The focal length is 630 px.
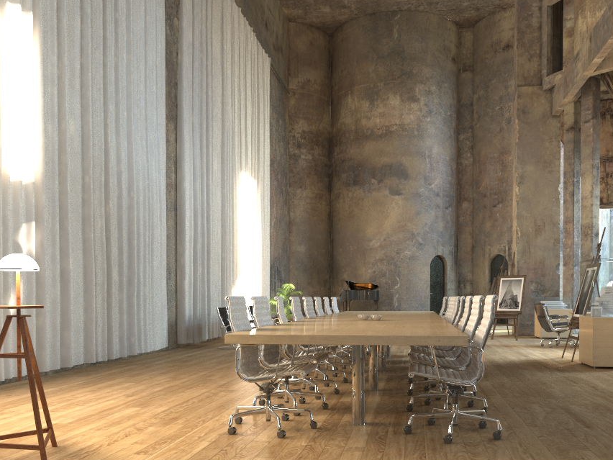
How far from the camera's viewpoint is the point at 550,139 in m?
16.8

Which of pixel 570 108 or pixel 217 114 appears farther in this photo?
pixel 570 108

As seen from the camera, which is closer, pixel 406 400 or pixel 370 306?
pixel 406 400

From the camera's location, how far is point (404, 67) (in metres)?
24.3

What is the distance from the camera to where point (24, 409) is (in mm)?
5603

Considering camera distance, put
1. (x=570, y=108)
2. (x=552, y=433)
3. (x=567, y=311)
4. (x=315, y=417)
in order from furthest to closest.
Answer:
1. (x=570, y=108)
2. (x=567, y=311)
3. (x=315, y=417)
4. (x=552, y=433)

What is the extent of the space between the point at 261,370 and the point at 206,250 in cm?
926

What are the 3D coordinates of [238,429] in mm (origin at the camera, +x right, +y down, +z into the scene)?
(-521, 1517, 4686)

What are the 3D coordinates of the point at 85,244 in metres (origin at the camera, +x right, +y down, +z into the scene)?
(-3.13, 0.21, 9.03)

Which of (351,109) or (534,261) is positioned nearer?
(534,261)

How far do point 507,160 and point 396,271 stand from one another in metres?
5.71

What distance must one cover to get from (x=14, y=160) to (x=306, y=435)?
5155 millimetres

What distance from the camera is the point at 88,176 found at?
9.15 metres

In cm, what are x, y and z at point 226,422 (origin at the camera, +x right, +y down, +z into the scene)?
(-65, 154, 494)

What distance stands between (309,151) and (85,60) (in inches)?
640

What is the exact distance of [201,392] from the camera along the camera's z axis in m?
6.57

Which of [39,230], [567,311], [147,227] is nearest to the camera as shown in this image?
[39,230]

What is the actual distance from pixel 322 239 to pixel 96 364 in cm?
1645

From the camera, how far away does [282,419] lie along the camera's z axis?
5.01 metres

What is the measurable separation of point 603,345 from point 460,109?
18.2 metres

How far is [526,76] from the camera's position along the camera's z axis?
1714 cm

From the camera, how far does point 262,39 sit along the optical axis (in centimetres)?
2107

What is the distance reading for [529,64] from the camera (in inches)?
676
